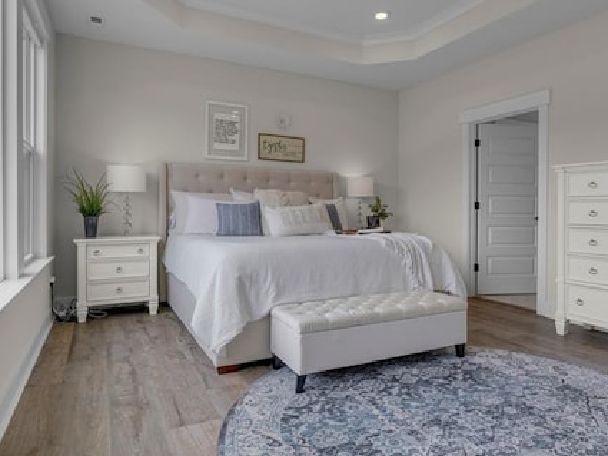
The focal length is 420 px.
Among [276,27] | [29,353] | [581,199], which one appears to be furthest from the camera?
[276,27]

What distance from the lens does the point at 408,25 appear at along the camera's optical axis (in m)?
4.17

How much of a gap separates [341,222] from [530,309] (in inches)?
81.9

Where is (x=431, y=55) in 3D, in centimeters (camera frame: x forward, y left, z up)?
(428, -134, 181)

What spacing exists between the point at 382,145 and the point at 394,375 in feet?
12.2

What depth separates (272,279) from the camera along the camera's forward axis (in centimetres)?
257

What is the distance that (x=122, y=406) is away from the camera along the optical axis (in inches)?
84.0

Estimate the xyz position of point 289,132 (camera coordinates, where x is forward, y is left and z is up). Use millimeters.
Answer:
(4979, 163, 1152)

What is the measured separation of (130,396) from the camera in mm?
2246

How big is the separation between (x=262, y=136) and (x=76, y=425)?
3.50 m

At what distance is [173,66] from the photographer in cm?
436

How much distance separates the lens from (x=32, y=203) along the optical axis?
3299mm

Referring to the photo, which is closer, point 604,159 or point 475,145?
point 604,159

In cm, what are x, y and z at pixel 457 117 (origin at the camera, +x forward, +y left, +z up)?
(474, -177, 127)

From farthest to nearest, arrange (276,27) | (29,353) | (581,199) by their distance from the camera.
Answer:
1. (276,27)
2. (581,199)
3. (29,353)

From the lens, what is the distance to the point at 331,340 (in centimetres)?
232

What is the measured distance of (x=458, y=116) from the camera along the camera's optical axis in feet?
15.5

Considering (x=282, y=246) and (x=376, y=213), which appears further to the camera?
(x=376, y=213)

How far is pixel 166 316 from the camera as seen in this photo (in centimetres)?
386

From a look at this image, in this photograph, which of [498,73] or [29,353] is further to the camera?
[498,73]

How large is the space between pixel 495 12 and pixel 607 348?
2.79m

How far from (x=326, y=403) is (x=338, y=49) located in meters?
3.68

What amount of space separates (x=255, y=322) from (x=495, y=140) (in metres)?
3.63
